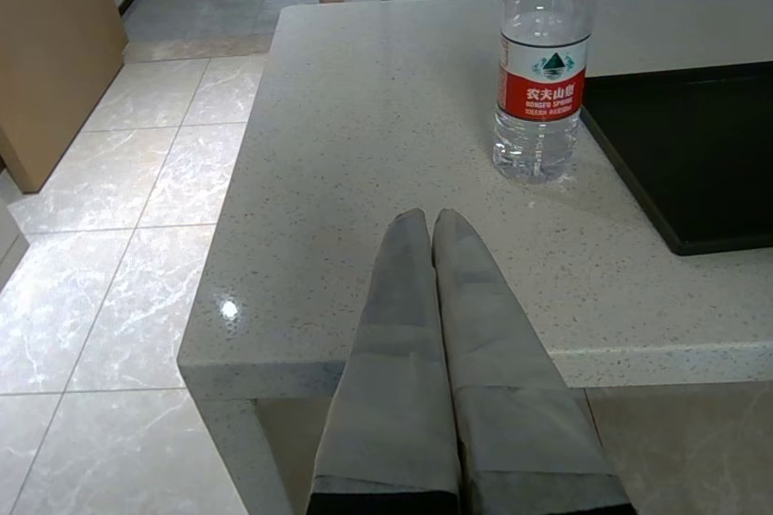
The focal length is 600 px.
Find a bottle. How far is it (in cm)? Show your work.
Pixel: (547, 14)
Edges: (501, 49), (586, 54)
Size in pixels = sqrt((586 - 501)^2 + (54 - 49)^2) = 85 px
Real size: about 6.2 cm
Depth = focal length * real size / size in pixels = 600 * 6.2 / 85 = 43.8 cm
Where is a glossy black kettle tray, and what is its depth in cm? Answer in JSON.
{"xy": [744, 169], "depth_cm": 50.8}
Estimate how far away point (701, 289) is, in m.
0.42
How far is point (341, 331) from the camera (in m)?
0.41
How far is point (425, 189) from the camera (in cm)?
52.1
